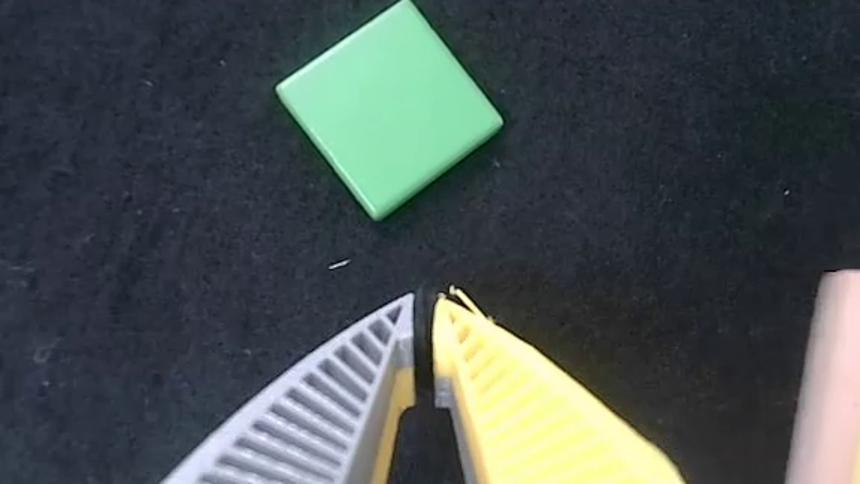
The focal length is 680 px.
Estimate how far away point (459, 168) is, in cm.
15.1
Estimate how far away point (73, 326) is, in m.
0.14
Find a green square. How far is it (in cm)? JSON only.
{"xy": [387, 108], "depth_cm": 14.4}
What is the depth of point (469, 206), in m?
0.15
